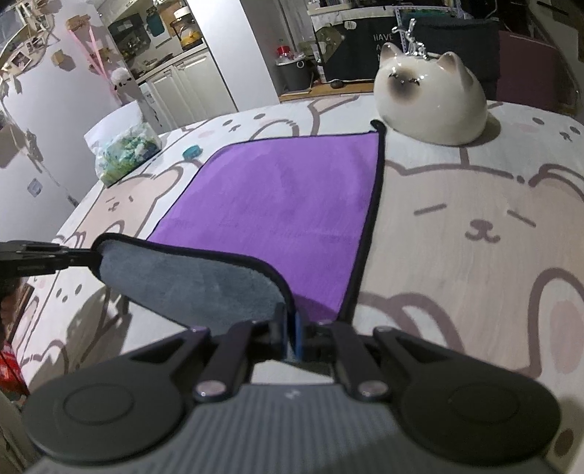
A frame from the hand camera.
Measured from the camera, pixel (233, 200) is 34.1cm away.
From the lens, pixel (163, 51) is about 230.5cm away.
The estimated depth of pixel (465, 172) from the camera is 26.2cm.
Straight-line distance, pixel (191, 297) to pixel (274, 63): 223.9cm.
Pixel (274, 63) sits deeper in the scene than pixel (191, 297), by 169.2cm.
Pixel (450, 287) is at a depth of 18.9cm.
